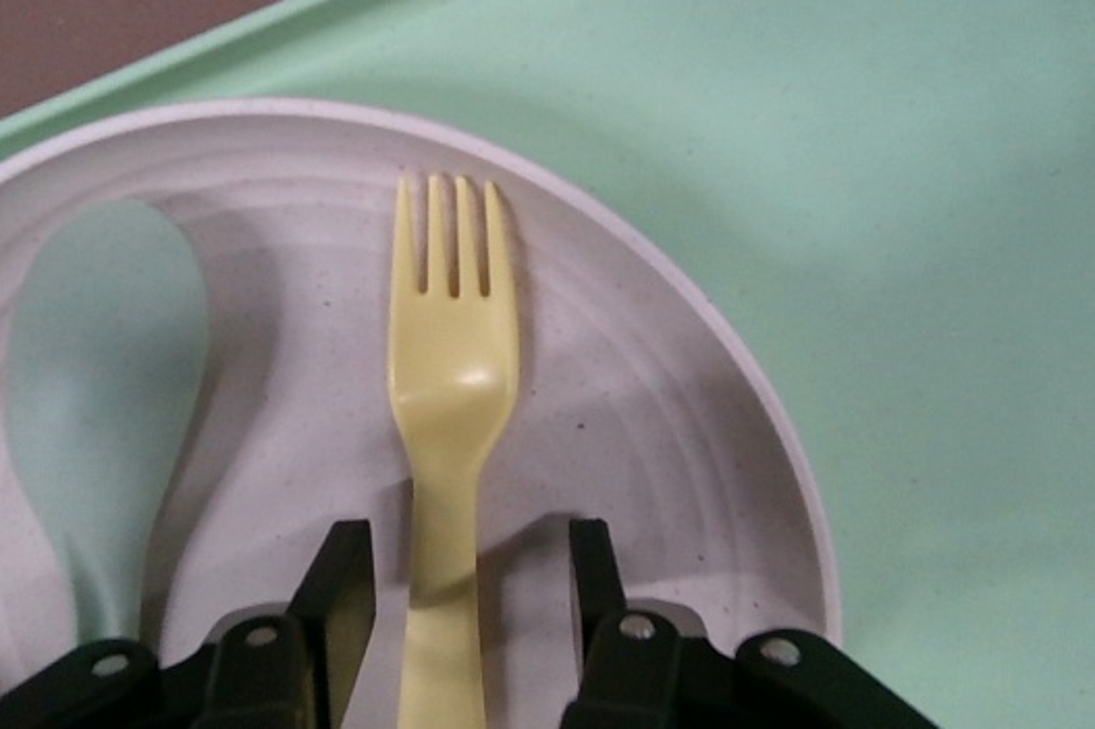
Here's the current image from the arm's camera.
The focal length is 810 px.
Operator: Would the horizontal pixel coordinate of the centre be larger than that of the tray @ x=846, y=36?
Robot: no
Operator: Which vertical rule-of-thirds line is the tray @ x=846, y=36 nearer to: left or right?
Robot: right
